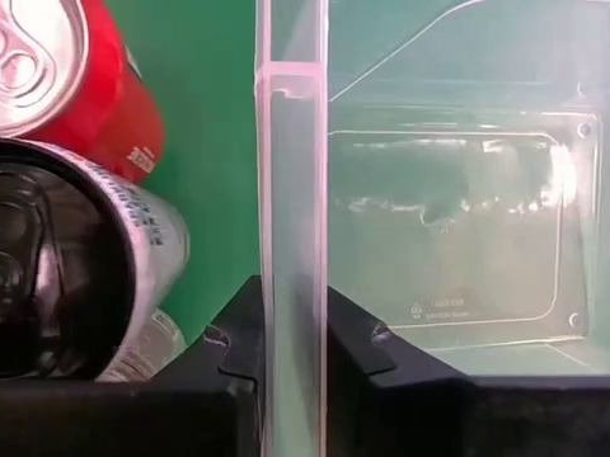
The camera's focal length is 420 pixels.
> Along the direction of approach, how far does the soda can near column 13, row 69 lie ahead of the tips?
A: 2.3 cm
B: 4.3 cm
A
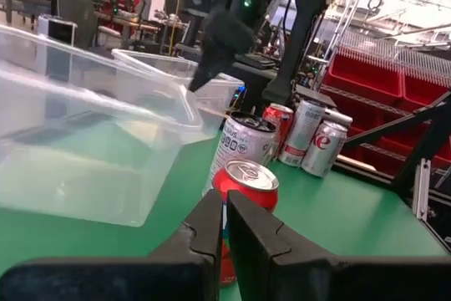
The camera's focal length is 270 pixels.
> Along the direction of approach, how far does the silver can near column 249, row 133 lie ahead of the tips?
A: 32.4 cm
B: 16.9 cm
C: 8.8 cm
D: 4.6 cm
B
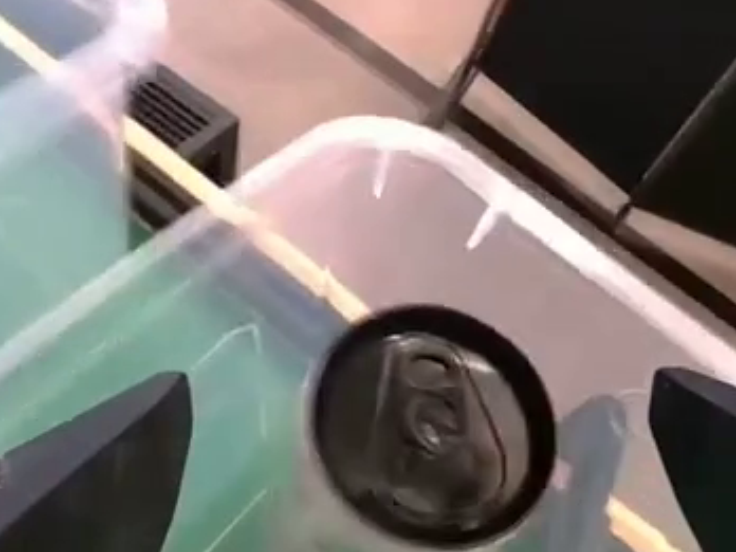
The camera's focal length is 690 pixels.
> Along the direction of approach, how far does the soda can lie ahead of the tips?
A: 5.5 cm
B: 2.1 cm
C: 3.4 cm
C
